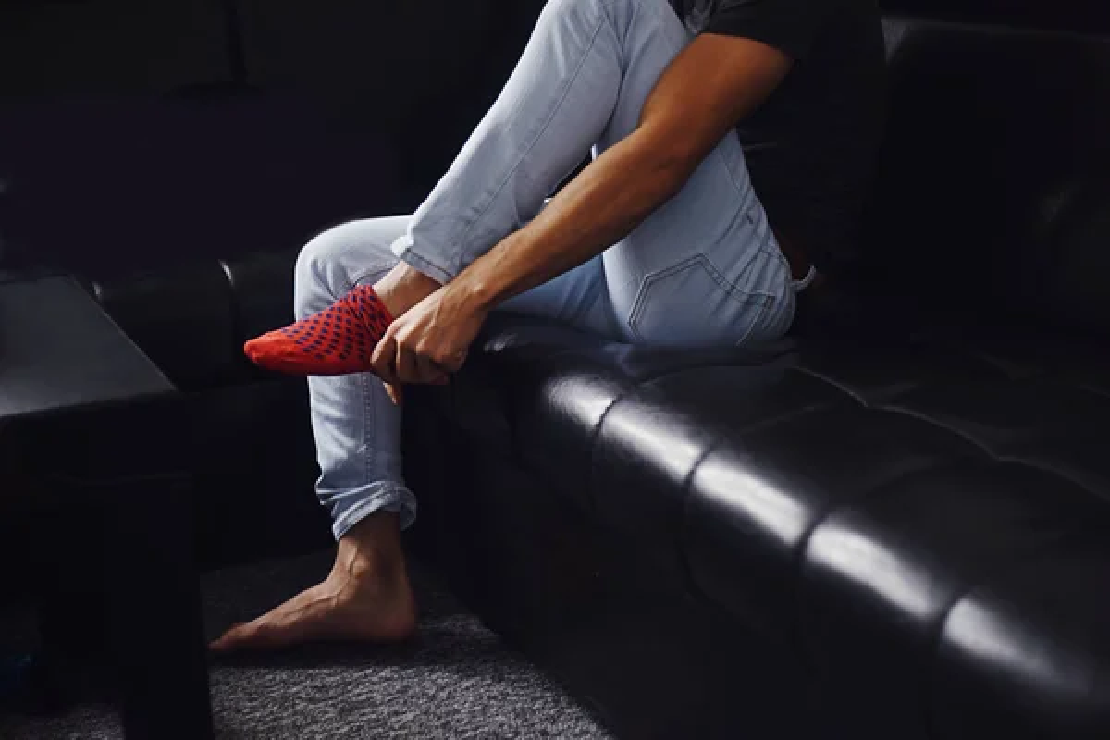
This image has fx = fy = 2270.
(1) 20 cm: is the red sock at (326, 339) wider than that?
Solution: No
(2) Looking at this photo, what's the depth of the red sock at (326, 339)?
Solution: Approximately 2.691 m
